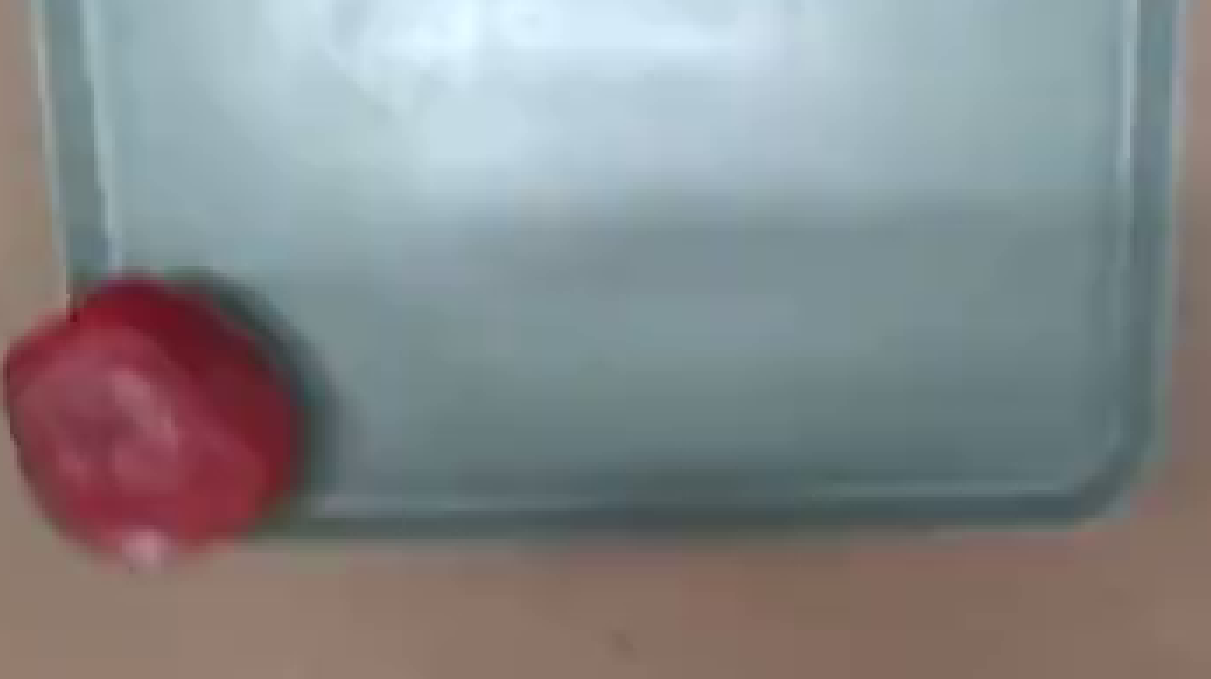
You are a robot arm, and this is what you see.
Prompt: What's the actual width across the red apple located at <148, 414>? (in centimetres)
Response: The red apple located at <148, 414>: about 7.8 cm.

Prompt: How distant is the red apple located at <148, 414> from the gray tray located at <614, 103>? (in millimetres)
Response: Approximately 168 mm.

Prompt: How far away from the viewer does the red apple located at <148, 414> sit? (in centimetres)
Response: Looks like 37.6 cm.

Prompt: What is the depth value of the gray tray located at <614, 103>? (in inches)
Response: It's roughly 16.9 in from the lens.

